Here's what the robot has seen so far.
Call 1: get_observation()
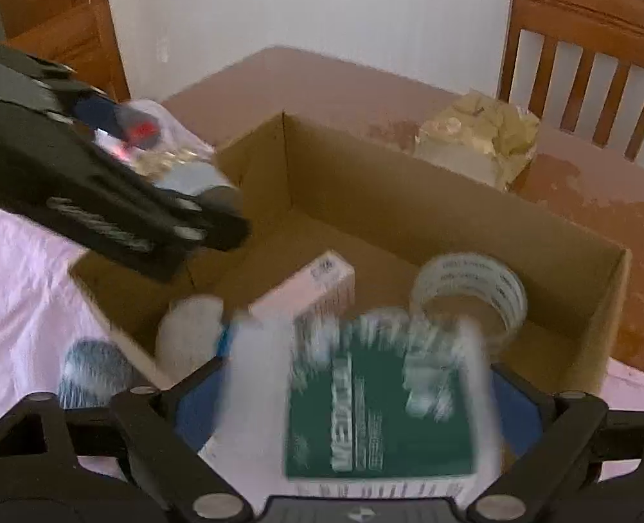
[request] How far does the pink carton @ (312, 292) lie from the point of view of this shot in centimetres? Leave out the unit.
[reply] 33.5
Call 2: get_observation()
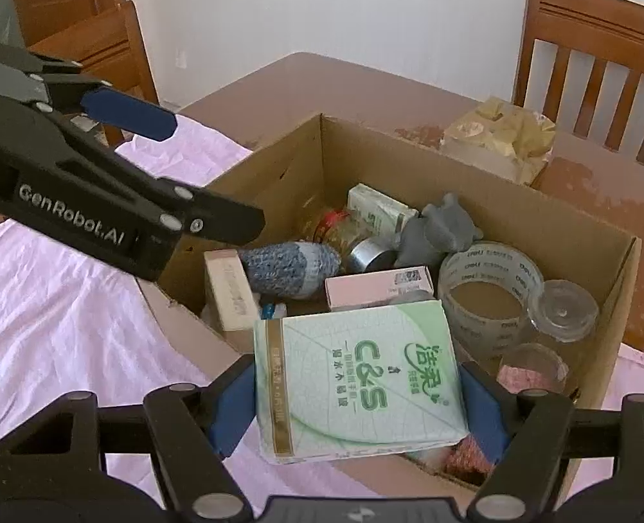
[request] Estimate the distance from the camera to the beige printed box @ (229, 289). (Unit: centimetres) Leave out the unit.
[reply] 30.9
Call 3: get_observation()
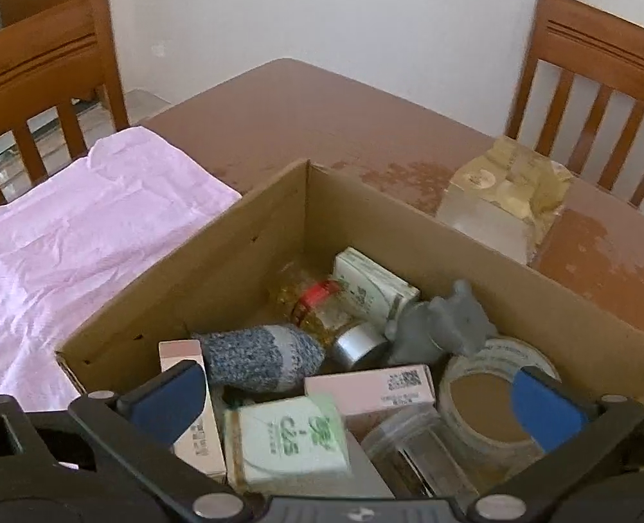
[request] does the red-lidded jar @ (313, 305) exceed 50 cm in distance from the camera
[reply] No.
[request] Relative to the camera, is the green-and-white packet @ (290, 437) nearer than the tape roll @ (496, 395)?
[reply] Yes.
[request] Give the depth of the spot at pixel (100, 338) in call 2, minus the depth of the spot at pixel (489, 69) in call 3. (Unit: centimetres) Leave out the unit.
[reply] -62.5
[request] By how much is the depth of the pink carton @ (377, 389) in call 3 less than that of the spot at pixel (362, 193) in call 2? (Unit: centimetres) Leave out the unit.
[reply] 12.8
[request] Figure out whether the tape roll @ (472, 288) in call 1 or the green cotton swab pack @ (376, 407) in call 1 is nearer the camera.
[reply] green cotton swab pack
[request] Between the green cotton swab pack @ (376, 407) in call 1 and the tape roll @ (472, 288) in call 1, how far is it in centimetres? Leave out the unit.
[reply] 27.1
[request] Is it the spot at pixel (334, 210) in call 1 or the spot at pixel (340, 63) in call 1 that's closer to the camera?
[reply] spot at pixel (334, 210) in call 1
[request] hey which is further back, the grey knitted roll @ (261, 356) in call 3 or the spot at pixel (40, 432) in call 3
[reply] grey knitted roll @ (261, 356) in call 3
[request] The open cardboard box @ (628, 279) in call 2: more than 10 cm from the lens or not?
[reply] Yes.
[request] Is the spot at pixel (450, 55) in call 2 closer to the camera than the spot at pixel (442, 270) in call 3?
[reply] No.
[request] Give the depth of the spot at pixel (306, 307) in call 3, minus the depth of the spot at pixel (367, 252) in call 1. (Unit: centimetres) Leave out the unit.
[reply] -8.3
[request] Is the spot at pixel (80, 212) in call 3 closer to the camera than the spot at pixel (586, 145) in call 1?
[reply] Yes.
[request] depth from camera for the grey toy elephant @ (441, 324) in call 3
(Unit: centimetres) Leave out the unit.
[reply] 28.1
